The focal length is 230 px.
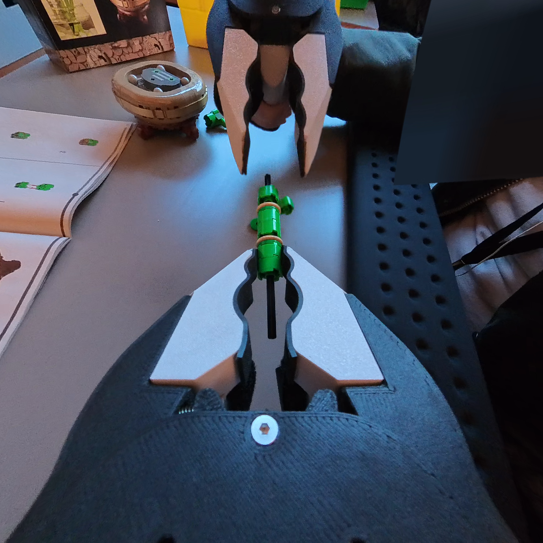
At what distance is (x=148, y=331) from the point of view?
7.9 centimetres

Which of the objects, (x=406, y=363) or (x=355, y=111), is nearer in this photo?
(x=406, y=363)

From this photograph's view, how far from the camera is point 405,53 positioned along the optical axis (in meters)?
0.265

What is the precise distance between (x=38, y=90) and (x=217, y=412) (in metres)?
0.496

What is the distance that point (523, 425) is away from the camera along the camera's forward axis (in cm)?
21.6

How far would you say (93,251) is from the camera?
0.660 feet

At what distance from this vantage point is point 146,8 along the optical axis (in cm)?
36.3

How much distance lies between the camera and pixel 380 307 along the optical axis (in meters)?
0.182

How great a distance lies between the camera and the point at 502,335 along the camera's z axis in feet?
0.689

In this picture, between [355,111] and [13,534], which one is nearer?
[13,534]

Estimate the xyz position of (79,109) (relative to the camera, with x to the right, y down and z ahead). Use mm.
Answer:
(-257, -217, 305)

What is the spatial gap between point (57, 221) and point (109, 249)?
0.049m

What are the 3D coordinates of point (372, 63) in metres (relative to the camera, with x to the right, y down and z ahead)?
(0.115, -0.239, 0.261)

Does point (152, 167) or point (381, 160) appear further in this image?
point (381, 160)

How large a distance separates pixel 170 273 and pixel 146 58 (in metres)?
0.444

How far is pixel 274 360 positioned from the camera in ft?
0.565

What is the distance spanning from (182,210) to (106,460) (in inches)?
8.80

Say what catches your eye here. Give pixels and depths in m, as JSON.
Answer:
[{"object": "black perforated mat", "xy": [405, 264], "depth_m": 0.206}, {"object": "open instruction booklet", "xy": [44, 164], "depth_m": 0.242}, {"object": "green bamboo stalk", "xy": [268, 226], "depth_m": 0.147}, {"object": "tan brick pot", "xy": [160, 94], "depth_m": 0.244}]
